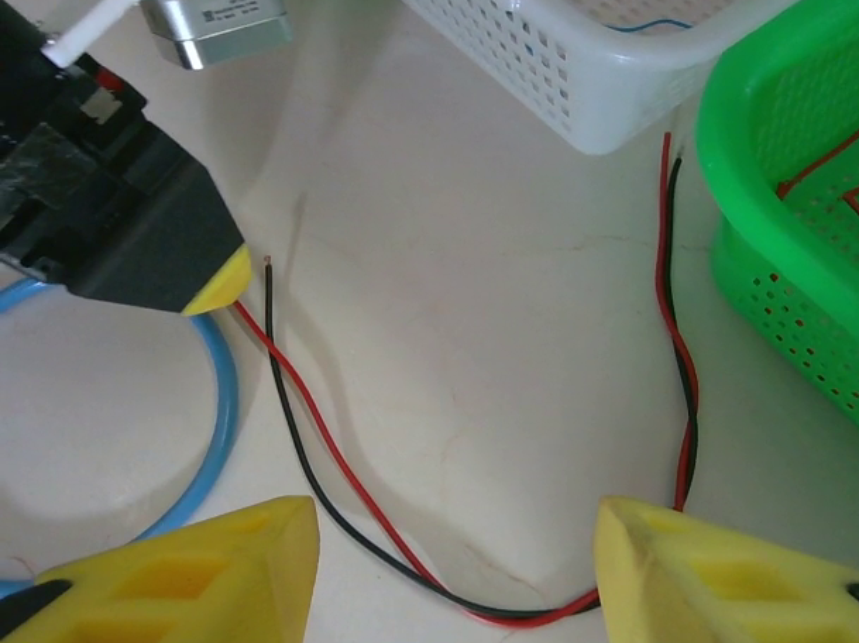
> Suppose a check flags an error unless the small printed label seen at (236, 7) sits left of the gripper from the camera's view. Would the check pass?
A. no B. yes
B. yes
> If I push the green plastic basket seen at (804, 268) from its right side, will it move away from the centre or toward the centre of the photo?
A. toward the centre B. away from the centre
A. toward the centre
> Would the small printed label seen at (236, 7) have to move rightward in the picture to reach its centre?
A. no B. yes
B. yes
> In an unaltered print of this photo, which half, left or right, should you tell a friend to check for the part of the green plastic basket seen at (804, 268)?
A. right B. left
A. right
